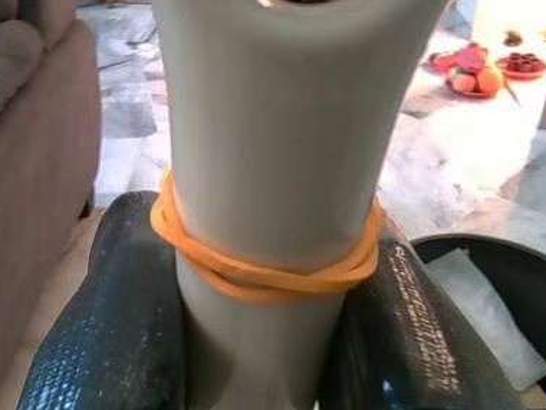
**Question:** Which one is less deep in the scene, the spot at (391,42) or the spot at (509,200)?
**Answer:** spot at (391,42)

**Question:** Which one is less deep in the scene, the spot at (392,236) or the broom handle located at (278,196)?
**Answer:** broom handle located at (278,196)

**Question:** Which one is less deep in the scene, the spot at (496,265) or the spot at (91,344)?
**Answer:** spot at (91,344)

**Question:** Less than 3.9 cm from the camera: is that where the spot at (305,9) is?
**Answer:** No.

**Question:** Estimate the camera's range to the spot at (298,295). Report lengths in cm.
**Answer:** 6.3

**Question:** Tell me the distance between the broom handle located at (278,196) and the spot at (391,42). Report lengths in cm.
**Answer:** 2.0

